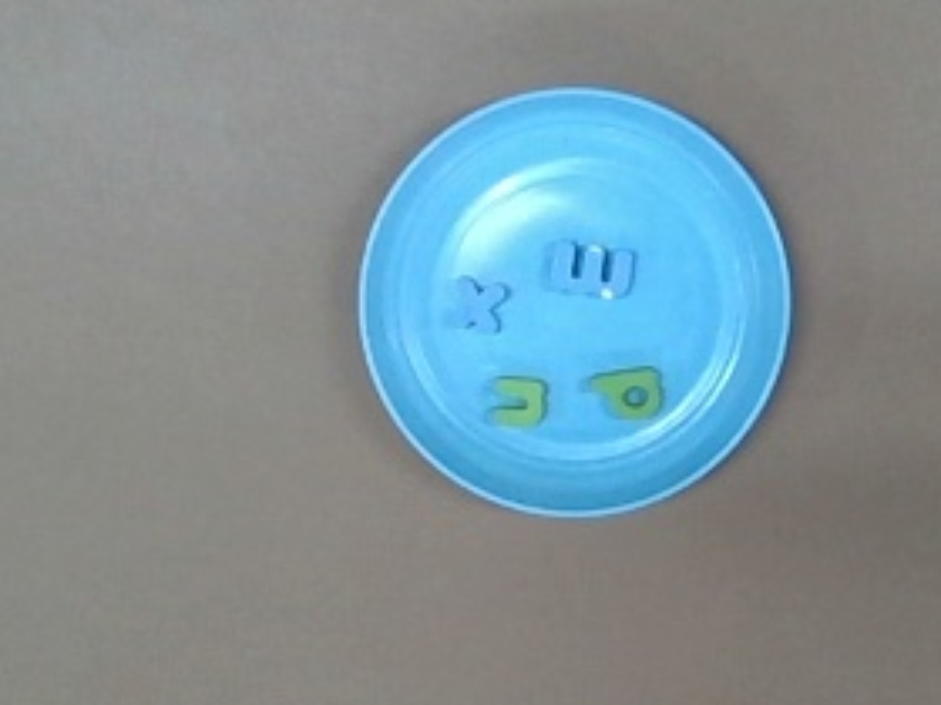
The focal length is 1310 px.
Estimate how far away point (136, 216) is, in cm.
62.1
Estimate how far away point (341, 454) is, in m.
0.64
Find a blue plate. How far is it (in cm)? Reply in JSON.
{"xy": [576, 273], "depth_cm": 61.9}
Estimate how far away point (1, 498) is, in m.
0.64
